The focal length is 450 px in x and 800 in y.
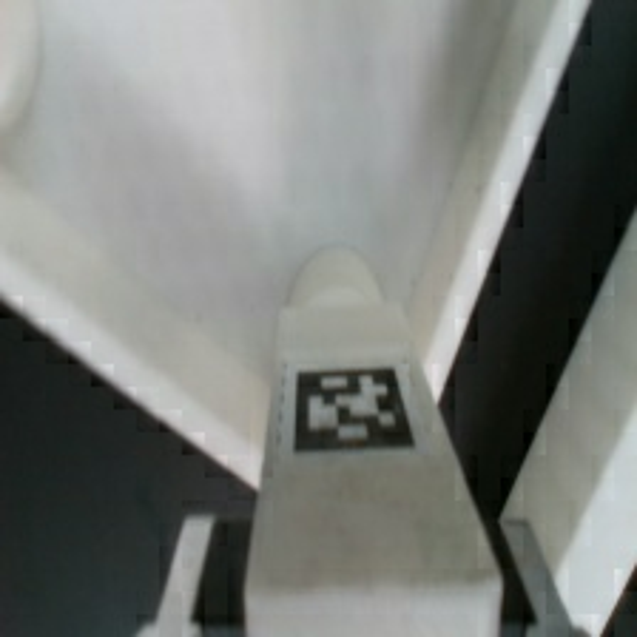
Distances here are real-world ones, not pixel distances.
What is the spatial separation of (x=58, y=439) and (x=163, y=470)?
0.036 metres

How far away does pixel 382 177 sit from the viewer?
138 millimetres

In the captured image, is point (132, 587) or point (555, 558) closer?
point (555, 558)

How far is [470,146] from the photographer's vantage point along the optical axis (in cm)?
13.4

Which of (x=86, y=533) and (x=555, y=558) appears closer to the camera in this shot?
(x=555, y=558)

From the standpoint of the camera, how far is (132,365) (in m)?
0.119

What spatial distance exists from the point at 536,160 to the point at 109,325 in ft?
0.420

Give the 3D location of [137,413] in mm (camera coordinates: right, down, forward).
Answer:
(-63, 19, 153)

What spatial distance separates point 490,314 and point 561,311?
23 millimetres

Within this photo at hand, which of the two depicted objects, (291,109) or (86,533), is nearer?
(291,109)

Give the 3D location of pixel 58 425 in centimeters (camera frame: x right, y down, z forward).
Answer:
(-9.0, 2.1, 15.3)

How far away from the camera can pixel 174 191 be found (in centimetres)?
13.8

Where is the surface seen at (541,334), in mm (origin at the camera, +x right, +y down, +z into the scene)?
(73, 4, 150)

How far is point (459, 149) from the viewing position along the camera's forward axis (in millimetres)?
136

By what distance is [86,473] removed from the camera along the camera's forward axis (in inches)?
6.17

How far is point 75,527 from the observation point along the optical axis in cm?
16.0

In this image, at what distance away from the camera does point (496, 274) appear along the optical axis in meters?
0.146

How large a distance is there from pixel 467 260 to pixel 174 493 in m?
0.108

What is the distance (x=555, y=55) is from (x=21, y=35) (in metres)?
0.140

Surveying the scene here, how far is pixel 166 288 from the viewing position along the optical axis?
14.3 centimetres
